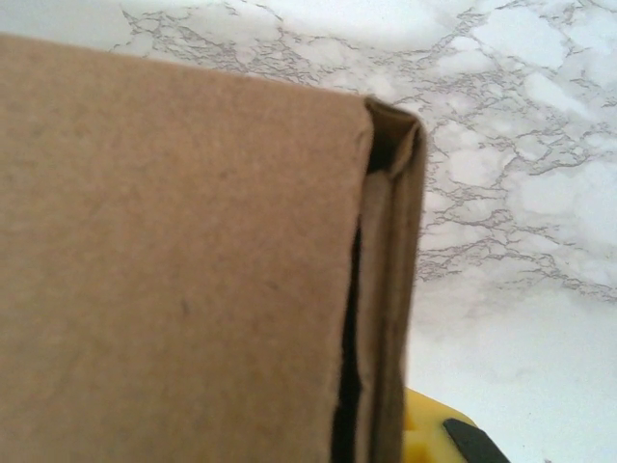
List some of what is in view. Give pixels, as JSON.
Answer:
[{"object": "folded-over side wall", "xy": [390, 290]}]

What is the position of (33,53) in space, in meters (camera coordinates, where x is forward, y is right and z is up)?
(0.060, -0.044, 0.029)

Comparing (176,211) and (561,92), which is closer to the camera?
(176,211)

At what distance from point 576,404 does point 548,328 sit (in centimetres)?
3.7

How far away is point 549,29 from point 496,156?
0.102 metres

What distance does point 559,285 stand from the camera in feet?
0.643

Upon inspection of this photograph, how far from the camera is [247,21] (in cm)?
22.7

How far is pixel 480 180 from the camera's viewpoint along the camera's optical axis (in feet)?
0.686

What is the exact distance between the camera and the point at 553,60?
0.234m

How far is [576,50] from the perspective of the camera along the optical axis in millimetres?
236

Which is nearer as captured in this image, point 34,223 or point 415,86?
point 34,223

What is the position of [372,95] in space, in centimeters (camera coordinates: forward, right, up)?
(21.9, 3.7, 8.0)

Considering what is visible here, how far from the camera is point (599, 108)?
0.226 meters

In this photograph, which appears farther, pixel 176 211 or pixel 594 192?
pixel 594 192

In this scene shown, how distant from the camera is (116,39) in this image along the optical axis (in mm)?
219

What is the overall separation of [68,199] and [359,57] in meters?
0.208

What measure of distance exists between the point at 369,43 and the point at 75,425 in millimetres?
238

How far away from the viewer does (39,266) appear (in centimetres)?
5.2
